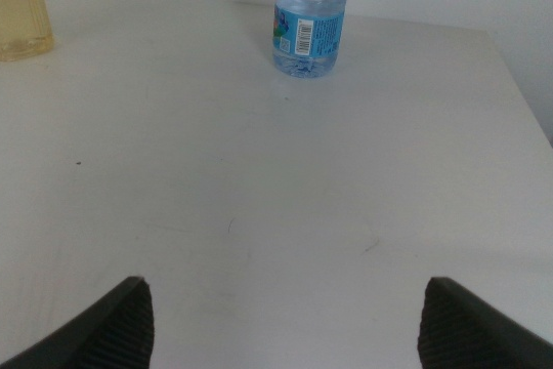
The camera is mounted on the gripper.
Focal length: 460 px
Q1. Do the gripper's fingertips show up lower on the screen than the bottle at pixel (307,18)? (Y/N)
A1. Y

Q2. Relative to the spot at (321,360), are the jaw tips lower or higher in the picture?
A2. higher

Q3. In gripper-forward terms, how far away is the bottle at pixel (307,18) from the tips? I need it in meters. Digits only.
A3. 0.356

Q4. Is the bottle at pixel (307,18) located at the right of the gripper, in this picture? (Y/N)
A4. Y

